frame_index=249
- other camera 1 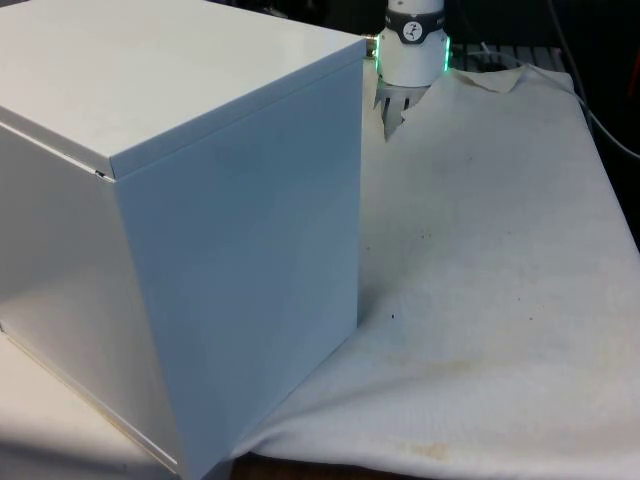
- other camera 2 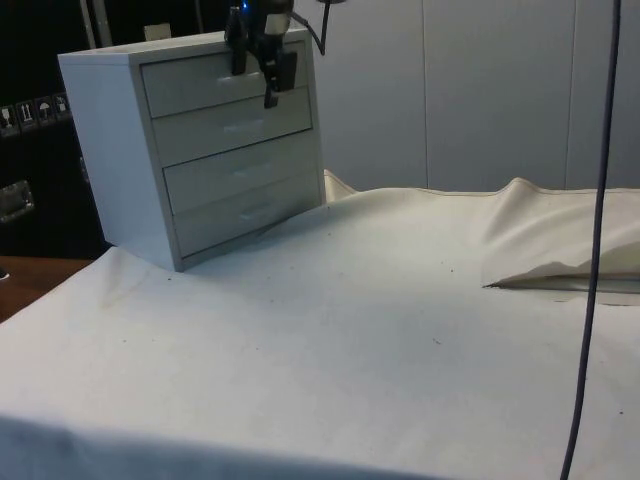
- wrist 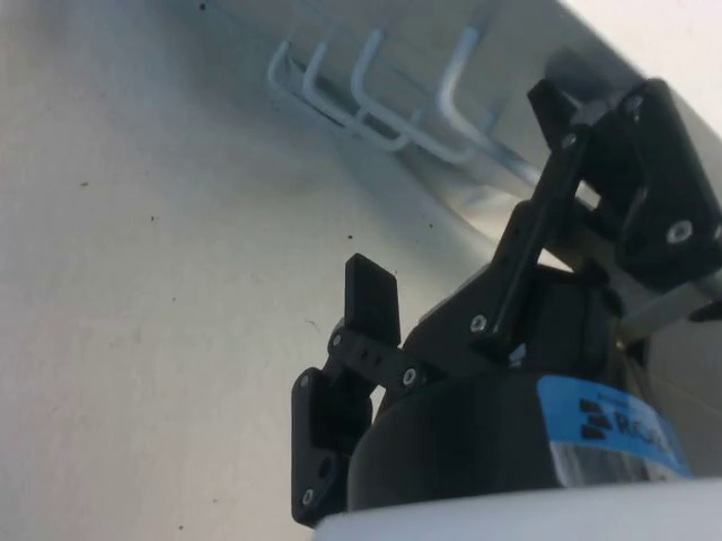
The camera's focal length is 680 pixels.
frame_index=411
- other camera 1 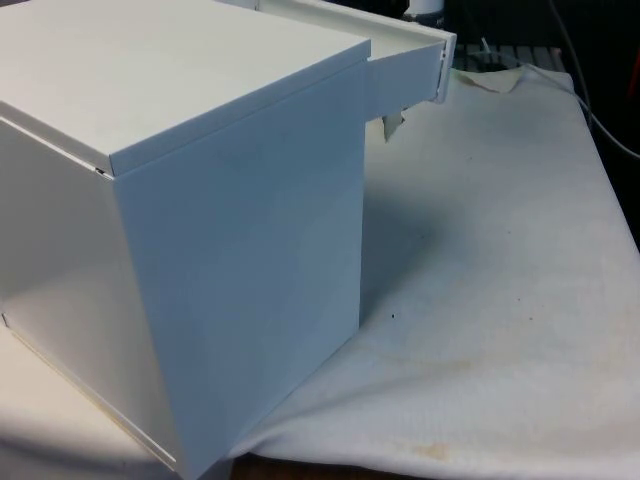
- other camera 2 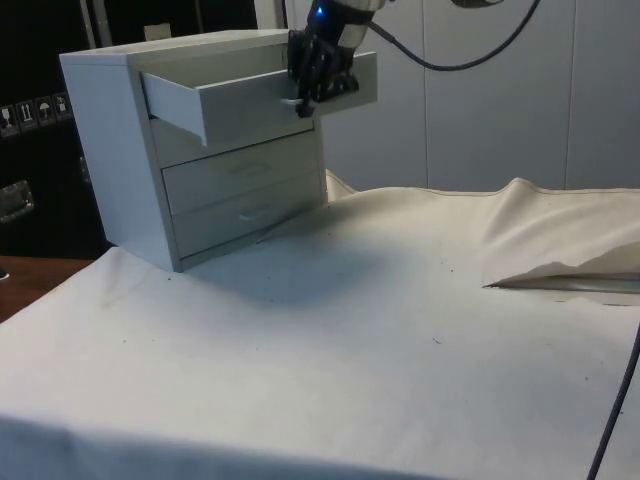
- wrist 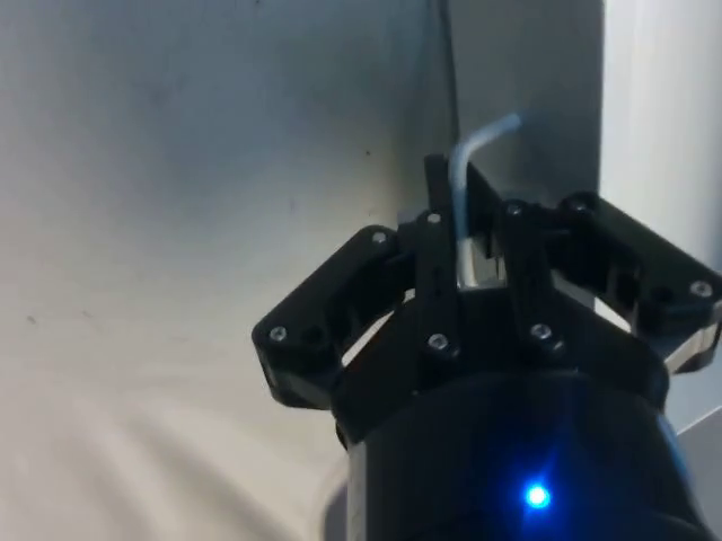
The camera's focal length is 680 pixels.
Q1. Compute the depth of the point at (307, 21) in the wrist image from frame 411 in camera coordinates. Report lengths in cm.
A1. 46.1 centimetres

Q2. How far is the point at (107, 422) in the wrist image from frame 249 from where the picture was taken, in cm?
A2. 50.1 centimetres

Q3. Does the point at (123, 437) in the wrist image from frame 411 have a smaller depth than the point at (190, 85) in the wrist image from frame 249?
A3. no

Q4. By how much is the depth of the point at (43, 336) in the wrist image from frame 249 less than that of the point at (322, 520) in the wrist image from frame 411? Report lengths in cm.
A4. 23.6 centimetres

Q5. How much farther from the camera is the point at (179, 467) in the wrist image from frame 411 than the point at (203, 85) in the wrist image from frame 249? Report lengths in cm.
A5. 11.7 centimetres

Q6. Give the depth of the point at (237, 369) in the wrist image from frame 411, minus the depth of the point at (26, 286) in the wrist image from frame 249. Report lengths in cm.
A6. 10.6 centimetres

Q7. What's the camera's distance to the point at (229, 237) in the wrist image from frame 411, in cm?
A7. 50.1 centimetres

